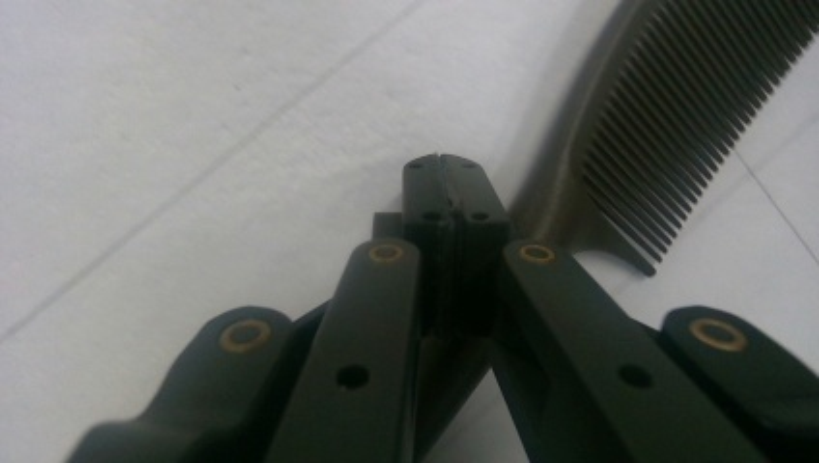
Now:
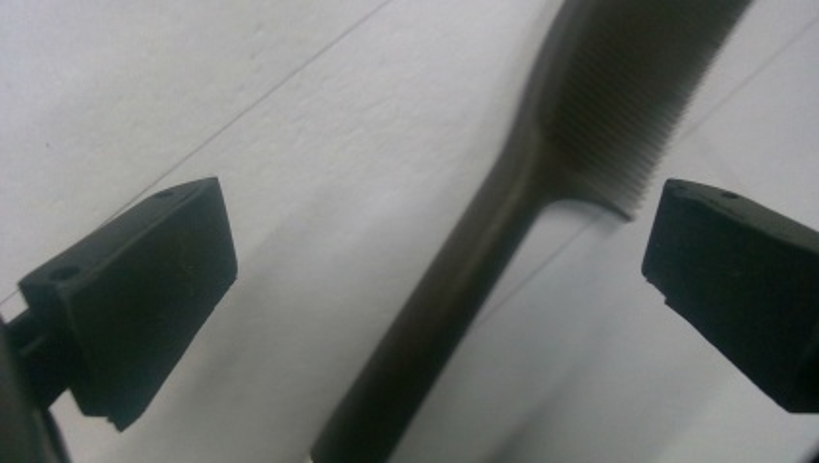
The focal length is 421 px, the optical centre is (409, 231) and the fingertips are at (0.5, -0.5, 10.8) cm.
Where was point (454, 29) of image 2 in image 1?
[476, 54]
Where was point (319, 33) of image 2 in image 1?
[317, 58]
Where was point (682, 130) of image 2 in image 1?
[733, 173]
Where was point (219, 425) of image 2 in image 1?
out of view
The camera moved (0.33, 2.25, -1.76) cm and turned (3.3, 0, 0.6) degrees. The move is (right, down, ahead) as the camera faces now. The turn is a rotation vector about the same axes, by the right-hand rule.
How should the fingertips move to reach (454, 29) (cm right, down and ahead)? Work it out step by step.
In image 1: (476, 54)
Lens distortion: small
Without the rotation = (476, 54) rotated by (-3.3, 0, -0.6) degrees = (473, 81)
Disparity in y = 81 - 29 = 52 px
Pixels from centre = 81 - 231 = -150 px
Depth = (focal length · move down - pixels from centre · move ahead) / disparity = (421 · 2.25 - (-150) · (-1.76)) / 52 = (947.25 - 264) / 52 = 683.25 / 52 = 13.1 cm
Right of the camera = (x - centre x) · depth / focal length = (454 - 409) · 13.1 / 421 = 1.4 cm
Down from the camera = (y - centre y) · depth / focal length = (29 - 231) · 13.1 / 421 = -6.3 cm
From the fingertips = (right, down, depth) - fingertips = (1.4, -6.3, 13.1) - (0.5, -0.5, 10.8) = (0.9, -5.8, 2.3) cm
Would closing now pinch that exact spot? no
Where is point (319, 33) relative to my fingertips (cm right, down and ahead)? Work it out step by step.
In image 1: (317, 58)
Lens distortion: small
Without the rotation = (317, 58) rotated by (-3.3, 0, -0.6) degrees = (317, 87)
Disparity in y = 87 - 33 = 54 px
Pixels from centre = 87 - 231 = -144 px
Depth = (focal length · move down - pixels from centre · move ahead) / disparity = (421 · 2.25 - (-144) · (-1.76)) / 54 = (947.25 - 253.44) / 54 = 693.81 / 54 = 12.8 cm
Right of the camera = (x - centre x) · depth / focal length = (319 - 409) · 12.8 / 421 = -2.7 cm
Down from the camera = (y - centre y) · depth / focal length = (33 - 231) · 12.8 / 421 = -6.0 cm
From the fingertips = (right, down, depth) - fingertips = (-2.7, -6.0, 12.8) - (0.5, -0.5, 10.8) = (-3.2, -5.5, 2.0) cm
Would closing now pinch that exact spot? no
